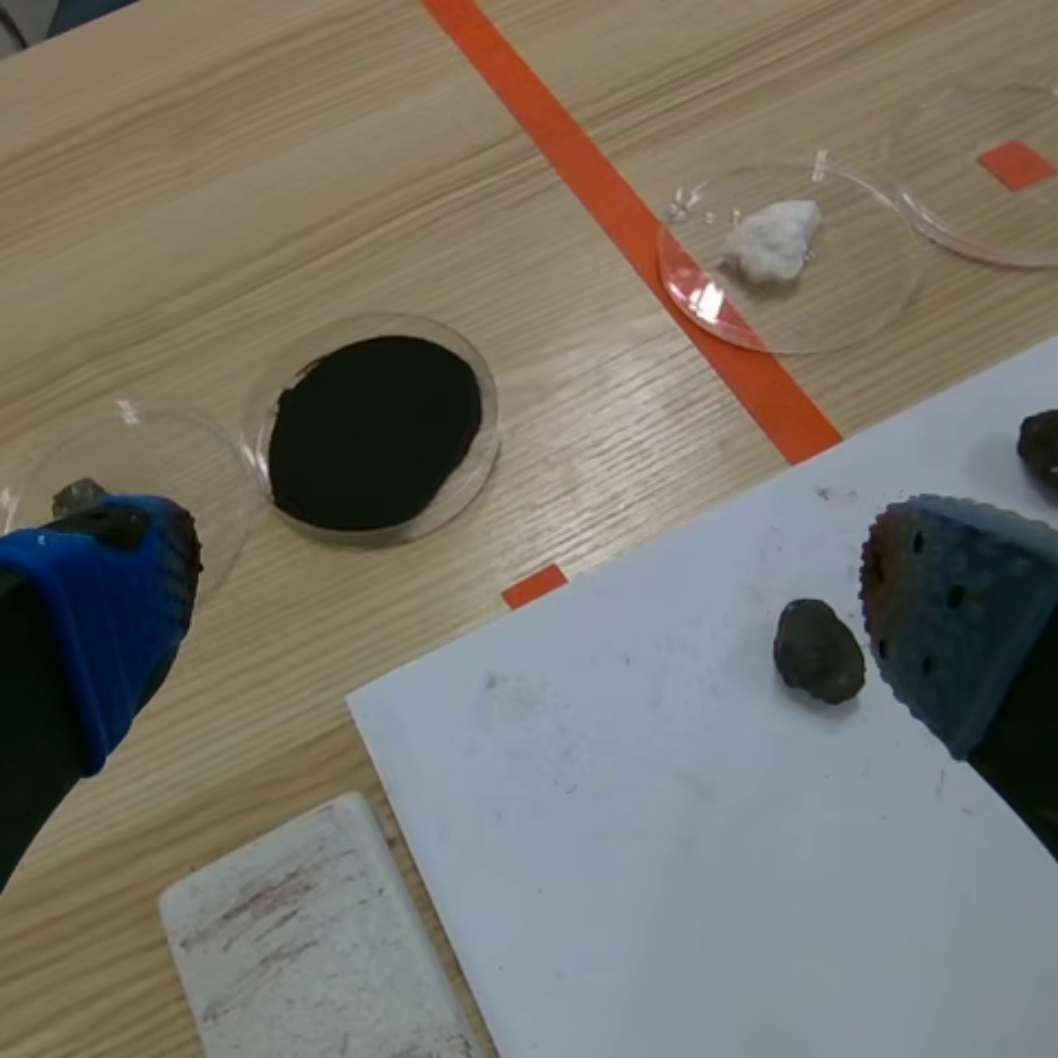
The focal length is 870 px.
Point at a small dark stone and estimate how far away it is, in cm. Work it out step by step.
Position in the image: (818, 660)
Edge pixels: (819, 602), (819, 699)
Apparent span = 699 - 602 = 97 px
Real span ≈ 2.6 cm
Depth = focal length * real span / apparent span = 870 * 2.6 / 97 = 23.3 cm
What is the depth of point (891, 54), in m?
0.35
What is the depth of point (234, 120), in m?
0.39
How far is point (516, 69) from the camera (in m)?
0.38
